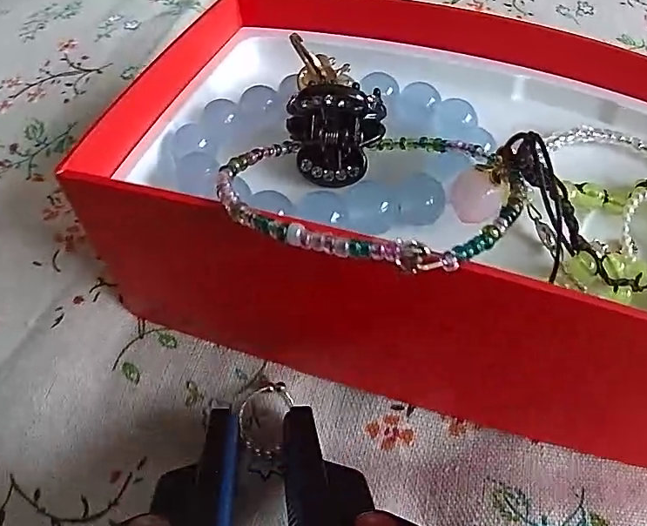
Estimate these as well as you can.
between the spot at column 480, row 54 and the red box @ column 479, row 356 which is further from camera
spot at column 480, row 54

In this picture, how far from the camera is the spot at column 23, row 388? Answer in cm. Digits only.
12.6

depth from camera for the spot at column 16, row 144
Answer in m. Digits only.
0.192

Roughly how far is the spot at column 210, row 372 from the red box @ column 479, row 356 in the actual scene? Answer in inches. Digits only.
2.7

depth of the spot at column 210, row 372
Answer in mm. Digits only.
132

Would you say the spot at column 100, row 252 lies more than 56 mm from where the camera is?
yes

